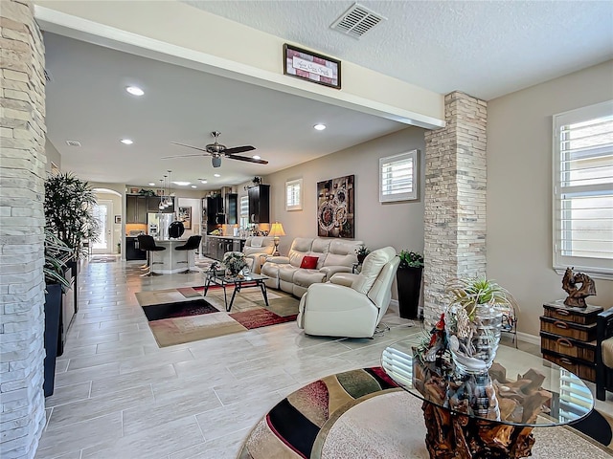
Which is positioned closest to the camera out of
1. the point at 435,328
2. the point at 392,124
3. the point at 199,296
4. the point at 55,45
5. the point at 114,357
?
the point at 435,328

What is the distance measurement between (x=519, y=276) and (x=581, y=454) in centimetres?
235

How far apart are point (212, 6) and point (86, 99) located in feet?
8.35

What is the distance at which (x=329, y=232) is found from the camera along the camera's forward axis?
6.84 m

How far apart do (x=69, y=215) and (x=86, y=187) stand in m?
0.83

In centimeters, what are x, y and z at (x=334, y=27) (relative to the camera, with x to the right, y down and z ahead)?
(23, -167, 268)

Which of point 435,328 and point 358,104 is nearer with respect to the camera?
point 435,328

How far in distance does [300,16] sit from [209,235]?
435 inches

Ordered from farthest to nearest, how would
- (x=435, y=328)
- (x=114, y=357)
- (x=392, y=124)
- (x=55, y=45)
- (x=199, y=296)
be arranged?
(x=199, y=296)
(x=392, y=124)
(x=114, y=357)
(x=55, y=45)
(x=435, y=328)

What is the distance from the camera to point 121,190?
11656 mm

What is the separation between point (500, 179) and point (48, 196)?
19.0 feet

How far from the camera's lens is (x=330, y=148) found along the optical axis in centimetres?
653

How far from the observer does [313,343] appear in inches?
146

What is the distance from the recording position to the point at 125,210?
11984mm

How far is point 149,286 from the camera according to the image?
701cm

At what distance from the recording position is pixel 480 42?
2.88 m

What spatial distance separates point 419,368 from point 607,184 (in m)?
2.87

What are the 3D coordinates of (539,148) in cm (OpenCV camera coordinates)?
(263, -91, 367)

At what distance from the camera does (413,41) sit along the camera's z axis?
2.89m

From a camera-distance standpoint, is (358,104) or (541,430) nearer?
(541,430)

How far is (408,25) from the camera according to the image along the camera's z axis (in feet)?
8.68

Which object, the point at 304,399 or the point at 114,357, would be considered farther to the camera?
the point at 114,357

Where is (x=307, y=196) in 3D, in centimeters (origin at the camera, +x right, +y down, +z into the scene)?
(3, -78, 770)
